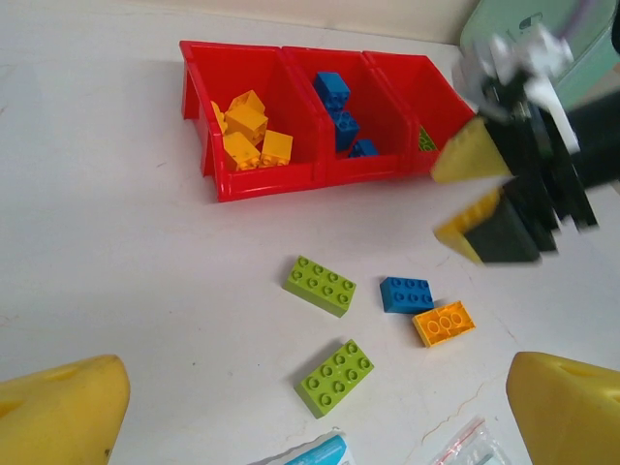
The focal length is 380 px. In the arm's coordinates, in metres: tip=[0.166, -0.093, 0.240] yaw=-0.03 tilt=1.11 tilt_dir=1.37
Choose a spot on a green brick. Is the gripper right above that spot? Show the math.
Green brick: pixel (325, 387)
Where the gripper would land: (214, 462)
Gap right in the picture ≈ 0.078 m
Gap up in the picture ≈ 0.053 m
Picture right, in the arm's axes = (cos(yaw), sin(yaw)) = (cos(-0.03), sin(-0.03)) = (1.000, -0.030)
Picture up, in the arm's axes = (-sin(yaw), cos(yaw)) = (0.030, 1.000)
Move = gap right × picture right + gap up × picture up = 0.078 × (1.000, -0.030) + 0.053 × (0.030, 1.000) = (0.080, 0.051) m
Goal = tip + move = (0.166, -0.093) + (0.080, 0.051) = (0.246, -0.042) m
Length of the move = √(0.080² + 0.051²) = 0.095 m
Lined up (within 0.02 m)? 0.095 ≥ 0.02, so no
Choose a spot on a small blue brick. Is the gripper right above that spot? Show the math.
Small blue brick: pixel (405, 295)
Where the gripper would land: (214, 462)
Gap right in the picture ≈ 0.164 m
Gap up in the picture ≈ 0.146 m
Picture right, in the arm's axes = (cos(yaw), sin(yaw)) = (cos(-0.03), sin(-0.03)) = (1.000, -0.030)
Picture up, in the arm's axes = (-sin(yaw), cos(yaw)) = (0.030, 1.000)
Move = gap right × picture right + gap up × picture up = 0.164 × (1.000, -0.030) + 0.146 × (0.030, 1.000) = (0.168, 0.141) m
Goal = tip + move = (0.166, -0.093) + (0.168, 0.141) = (0.334, 0.048) m
Length of the move = √(0.168² + 0.141²) = 0.219 m
Lined up (within 0.02 m)? 0.219 ≥ 0.02, so no
